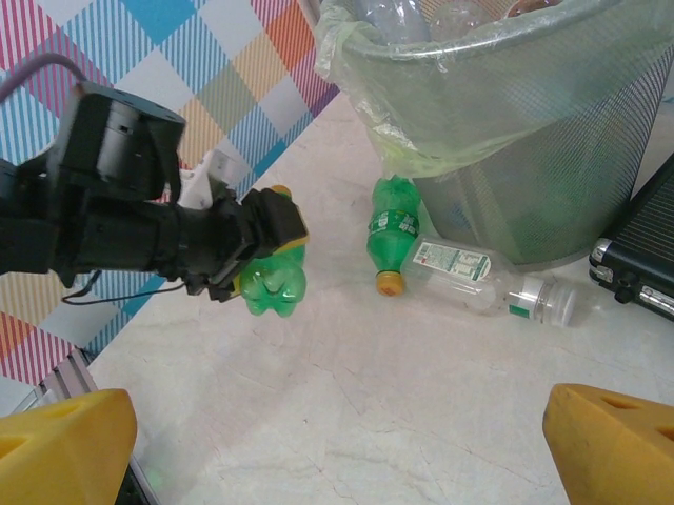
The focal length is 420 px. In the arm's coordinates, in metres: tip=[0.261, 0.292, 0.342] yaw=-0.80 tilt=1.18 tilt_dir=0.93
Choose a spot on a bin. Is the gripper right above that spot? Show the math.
Bin: at (506, 116)
Going straight down, the gripper lands: below the image
Error right in the image ≈ 0.082 m
Error up in the image ≈ 0.203 m
Image right, in the arm's axes = (cos(yaw), sin(yaw)) = (cos(-0.80), sin(-0.80)) = (0.697, -0.717)
Image up, in the arm's axes = (-sin(yaw), cos(yaw)) = (0.717, 0.697)
Move = error right * image right + error up * image up = 0.082 * (0.697, -0.717) + 0.203 * (0.717, 0.697) = (0.203, 0.083) m
Target = tip + move = (0.261, 0.292) + (0.203, 0.083) = (0.464, 0.375) m
Length of the move = sqrt(0.203^2 + 0.083^2) = 0.219 m
Lined up (within 0.02 m)? 0.219 >= 0.02, so no
